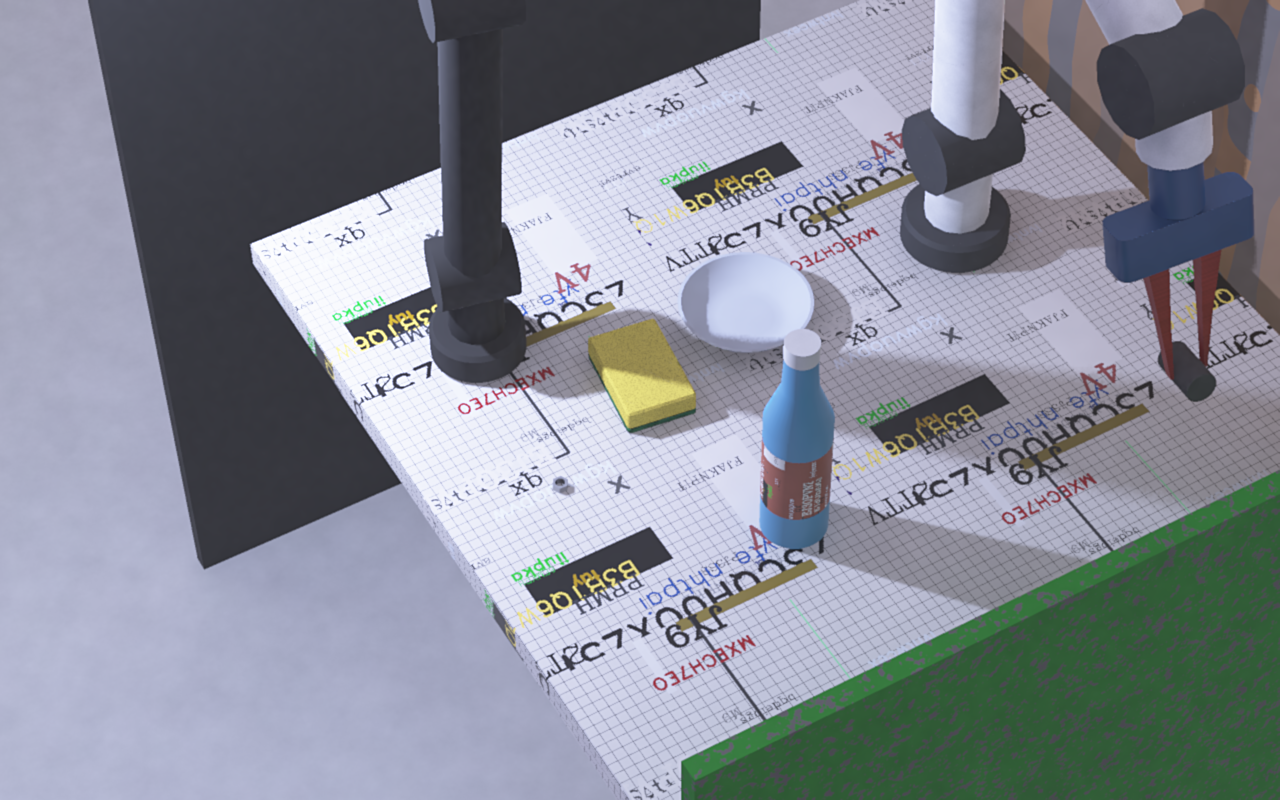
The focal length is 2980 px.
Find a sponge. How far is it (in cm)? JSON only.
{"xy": [641, 375], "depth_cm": 264.9}
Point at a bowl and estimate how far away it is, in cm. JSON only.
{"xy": [745, 301], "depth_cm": 273.7}
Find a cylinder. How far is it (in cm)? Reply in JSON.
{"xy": [1190, 373], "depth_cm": 245.9}
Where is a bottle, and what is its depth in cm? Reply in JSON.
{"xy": [797, 449], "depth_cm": 245.2}
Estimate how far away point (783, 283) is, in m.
2.739
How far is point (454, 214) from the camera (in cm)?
251.8
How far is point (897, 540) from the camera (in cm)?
255.7
